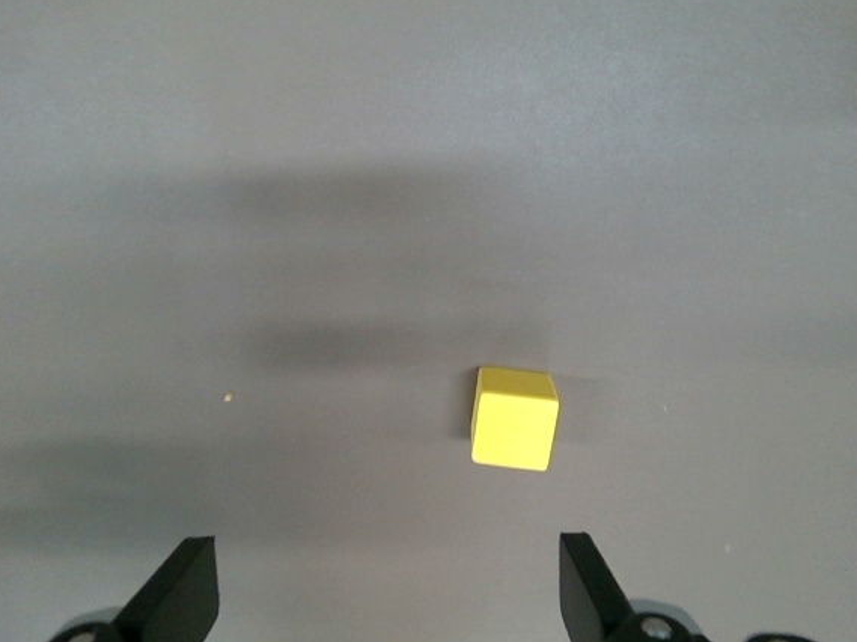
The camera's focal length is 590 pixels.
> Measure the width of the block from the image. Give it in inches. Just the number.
2.1
